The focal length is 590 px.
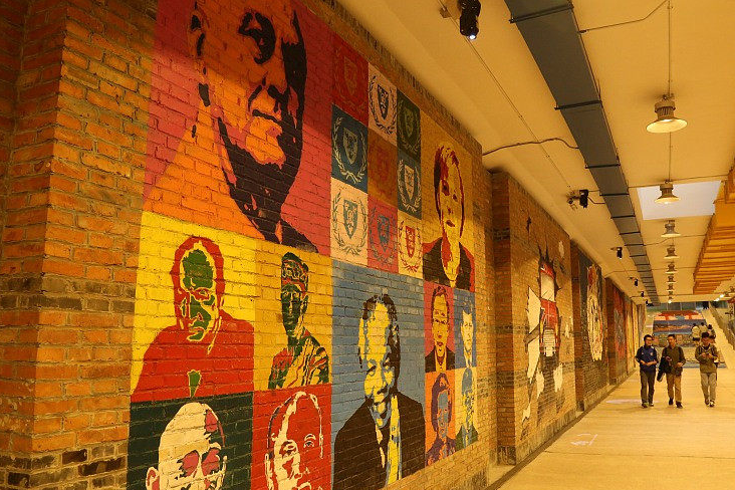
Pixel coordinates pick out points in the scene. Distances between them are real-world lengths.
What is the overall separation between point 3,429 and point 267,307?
4.86ft

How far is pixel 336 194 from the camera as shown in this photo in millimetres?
4232

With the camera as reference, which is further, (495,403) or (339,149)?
(495,403)

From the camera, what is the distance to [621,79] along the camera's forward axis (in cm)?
579

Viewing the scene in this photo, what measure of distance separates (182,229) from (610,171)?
686 centimetres

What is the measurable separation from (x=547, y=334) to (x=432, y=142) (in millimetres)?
5661

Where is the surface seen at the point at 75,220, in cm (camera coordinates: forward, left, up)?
(242, 117, 10)

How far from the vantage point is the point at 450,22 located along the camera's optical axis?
15.8 feet

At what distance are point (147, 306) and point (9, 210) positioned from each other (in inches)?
26.3

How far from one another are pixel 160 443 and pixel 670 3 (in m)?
4.63

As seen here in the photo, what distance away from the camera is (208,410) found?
300 cm

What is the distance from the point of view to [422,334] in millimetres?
5427

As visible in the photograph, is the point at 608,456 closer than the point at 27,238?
No

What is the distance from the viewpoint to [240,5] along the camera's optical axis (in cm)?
345

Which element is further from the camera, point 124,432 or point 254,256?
point 254,256

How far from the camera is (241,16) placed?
3.45m

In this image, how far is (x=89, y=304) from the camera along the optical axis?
8.06 feet

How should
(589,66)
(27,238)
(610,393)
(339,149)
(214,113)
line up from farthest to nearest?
1. (610,393)
2. (589,66)
3. (339,149)
4. (214,113)
5. (27,238)

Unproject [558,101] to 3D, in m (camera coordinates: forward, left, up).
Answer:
(5.92, -1.95, 1.46)

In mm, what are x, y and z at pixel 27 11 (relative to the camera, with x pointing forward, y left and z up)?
(2554, 1433, 986)

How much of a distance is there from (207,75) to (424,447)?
3694mm

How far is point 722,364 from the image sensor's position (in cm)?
3084

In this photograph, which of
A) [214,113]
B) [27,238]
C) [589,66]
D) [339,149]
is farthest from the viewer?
[589,66]
